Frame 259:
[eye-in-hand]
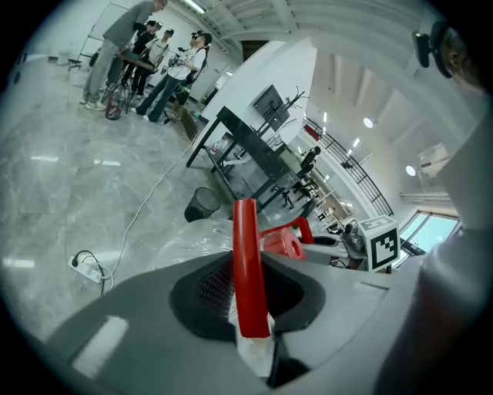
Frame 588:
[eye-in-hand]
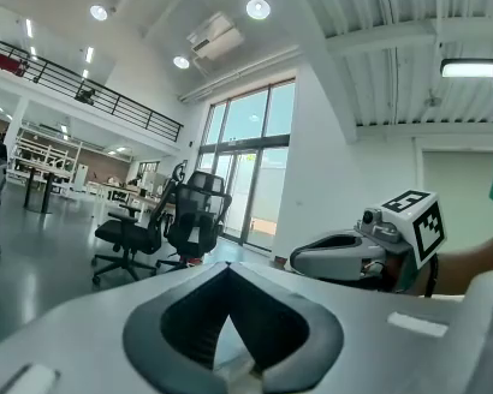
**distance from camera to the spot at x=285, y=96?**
about 4.24 m

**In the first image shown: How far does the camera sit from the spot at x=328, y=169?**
about 5.49 m

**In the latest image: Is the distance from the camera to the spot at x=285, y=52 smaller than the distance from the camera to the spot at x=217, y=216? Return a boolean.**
false

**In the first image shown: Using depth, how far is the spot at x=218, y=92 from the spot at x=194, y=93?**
about 2.75 m

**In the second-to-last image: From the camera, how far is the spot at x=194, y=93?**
about 3.33 m

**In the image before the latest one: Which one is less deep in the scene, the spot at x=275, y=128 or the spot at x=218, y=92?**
the spot at x=218, y=92

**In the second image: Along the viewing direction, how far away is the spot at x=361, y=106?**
about 2.25 m

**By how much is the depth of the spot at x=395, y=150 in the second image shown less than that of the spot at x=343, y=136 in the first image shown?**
2.35 m

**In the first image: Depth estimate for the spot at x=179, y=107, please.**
about 2.29 m

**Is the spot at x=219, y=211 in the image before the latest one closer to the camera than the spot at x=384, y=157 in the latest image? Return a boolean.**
true

